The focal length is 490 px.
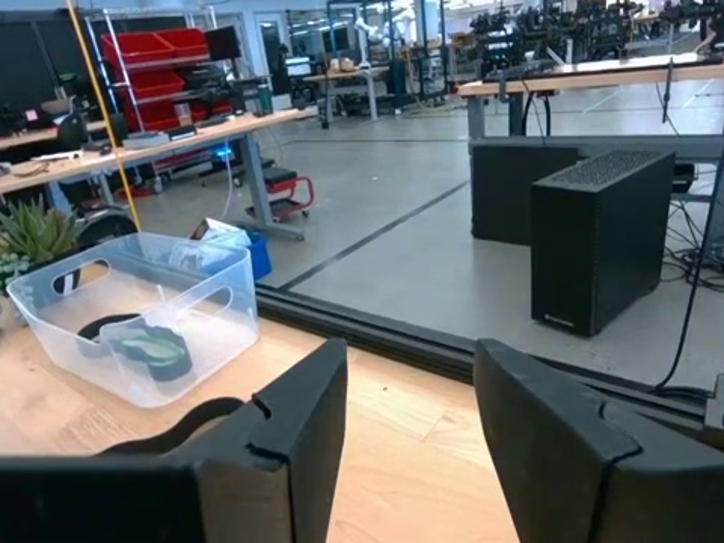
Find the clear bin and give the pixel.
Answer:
(133,325)

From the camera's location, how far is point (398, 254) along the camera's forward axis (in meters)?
2.65

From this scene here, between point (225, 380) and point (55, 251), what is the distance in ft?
1.03

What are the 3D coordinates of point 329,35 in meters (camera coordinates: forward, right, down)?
(4.842, -0.320, -2.342)

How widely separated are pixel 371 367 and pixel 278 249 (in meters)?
2.67

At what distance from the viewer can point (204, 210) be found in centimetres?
351.3

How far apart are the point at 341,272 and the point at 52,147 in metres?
2.39

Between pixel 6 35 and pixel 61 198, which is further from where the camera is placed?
pixel 6 35

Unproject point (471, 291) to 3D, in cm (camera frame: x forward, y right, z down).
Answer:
(215.3, 48.2, 9.0)

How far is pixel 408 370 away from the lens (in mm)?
364

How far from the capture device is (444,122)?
5299mm

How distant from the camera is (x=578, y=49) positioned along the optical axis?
7.820 ft

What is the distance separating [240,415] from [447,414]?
0.27 m

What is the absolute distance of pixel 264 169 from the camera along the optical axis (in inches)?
136.11

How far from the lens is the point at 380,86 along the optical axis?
528.2 centimetres

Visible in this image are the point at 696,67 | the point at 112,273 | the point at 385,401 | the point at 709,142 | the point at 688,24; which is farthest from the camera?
the point at 688,24

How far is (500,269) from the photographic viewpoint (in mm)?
2307

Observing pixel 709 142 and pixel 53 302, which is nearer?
pixel 53 302
